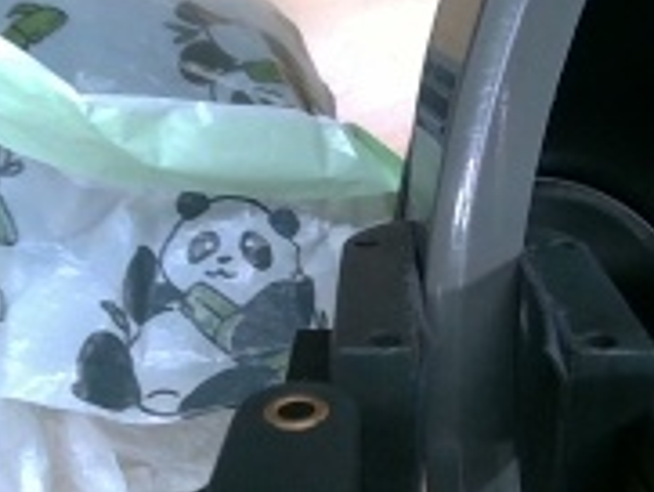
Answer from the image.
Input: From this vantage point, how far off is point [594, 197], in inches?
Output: About 8.8 inches
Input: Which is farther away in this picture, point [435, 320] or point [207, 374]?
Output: Point [207, 374]
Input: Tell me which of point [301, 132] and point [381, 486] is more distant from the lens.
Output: Point [301, 132]
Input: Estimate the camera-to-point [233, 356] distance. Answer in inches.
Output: About 8.7 inches
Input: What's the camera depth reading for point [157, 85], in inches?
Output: About 10.2 inches
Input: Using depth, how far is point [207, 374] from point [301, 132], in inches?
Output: About 2.8 inches
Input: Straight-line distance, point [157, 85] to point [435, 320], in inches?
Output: About 7.5 inches
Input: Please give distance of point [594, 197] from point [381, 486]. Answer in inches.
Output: About 6.6 inches
